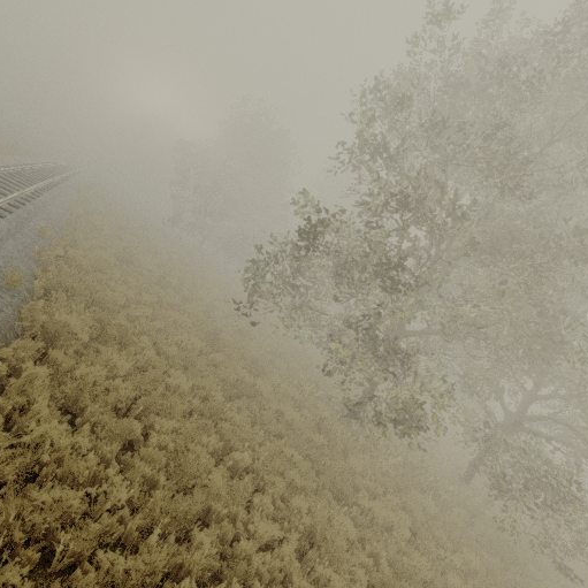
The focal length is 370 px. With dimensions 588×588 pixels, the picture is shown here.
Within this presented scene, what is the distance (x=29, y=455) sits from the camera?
187 inches

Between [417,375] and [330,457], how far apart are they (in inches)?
134

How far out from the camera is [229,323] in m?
18.6

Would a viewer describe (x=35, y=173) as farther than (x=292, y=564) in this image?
Yes

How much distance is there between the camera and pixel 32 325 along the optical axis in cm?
768

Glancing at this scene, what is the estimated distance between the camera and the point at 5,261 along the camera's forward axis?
903 cm

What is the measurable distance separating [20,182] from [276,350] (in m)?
15.8

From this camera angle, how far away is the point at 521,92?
10.6 m

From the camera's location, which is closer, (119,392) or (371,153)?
(119,392)

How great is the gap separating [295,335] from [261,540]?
7015 millimetres

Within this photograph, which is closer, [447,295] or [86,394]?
[86,394]

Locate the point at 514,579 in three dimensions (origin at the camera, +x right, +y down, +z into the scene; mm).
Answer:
(5795, 7516, 10558)

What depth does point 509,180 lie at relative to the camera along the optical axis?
389 inches

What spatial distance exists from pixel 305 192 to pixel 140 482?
811 centimetres

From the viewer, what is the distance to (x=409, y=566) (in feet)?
26.3

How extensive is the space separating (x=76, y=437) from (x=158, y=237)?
98.4ft

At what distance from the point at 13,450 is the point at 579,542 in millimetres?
13873

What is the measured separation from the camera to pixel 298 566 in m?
5.96

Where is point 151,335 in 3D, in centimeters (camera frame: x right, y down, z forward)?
(-445, 127, 1124)

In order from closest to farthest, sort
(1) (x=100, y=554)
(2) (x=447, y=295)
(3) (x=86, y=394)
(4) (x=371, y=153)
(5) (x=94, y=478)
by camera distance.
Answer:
(1) (x=100, y=554) < (5) (x=94, y=478) < (3) (x=86, y=394) < (4) (x=371, y=153) < (2) (x=447, y=295)

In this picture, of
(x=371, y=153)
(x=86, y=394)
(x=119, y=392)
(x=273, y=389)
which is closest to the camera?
(x=86, y=394)

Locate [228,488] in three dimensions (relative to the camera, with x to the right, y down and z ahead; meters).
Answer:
(-1.21, 3.51, 6.81)
